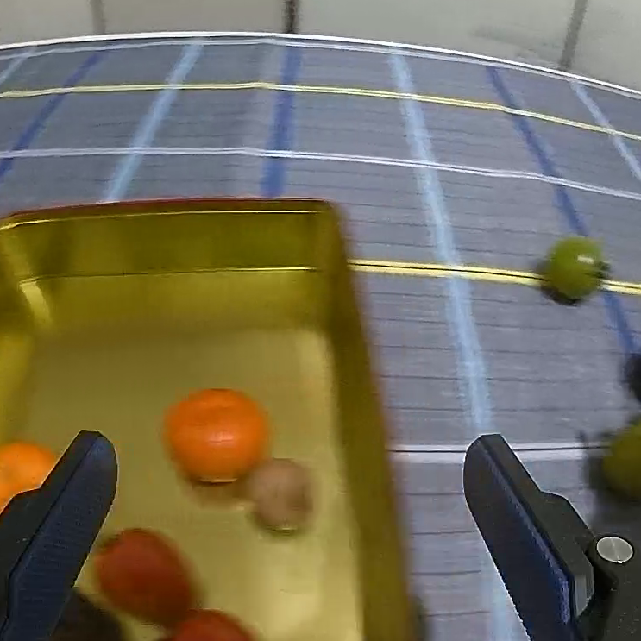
farther from camera: the orange at (216,429) or the green tomato at (575,269)?
Answer: green tomato
Let's figure out how wide the orange at (216,429) is. In cm, please.
Answer: 3.8
